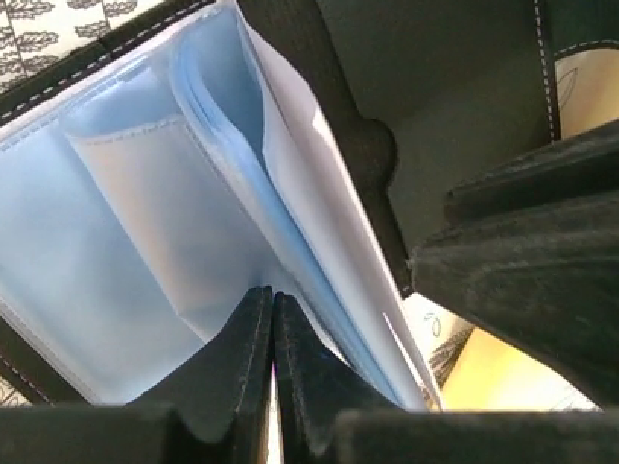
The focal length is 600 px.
[request] Please determine whether the point at (326, 317) is closer to the camera than the point at (294, 391).
[reply] Nope
[request] If you stretched a string from the point at (146, 347) straight to the point at (294, 391), how long would it be?
[reply] 2.7 in
[request] Q: distance between the point at (326, 317) and the point at (177, 183)?
[reply] 1.7 in
[request] At what distance from the camera does the point at (557, 251) appear?
[reply] 3.2 in
[request] how far is it the point at (557, 251) to the point at (423, 69)
[reply] 3.0 in
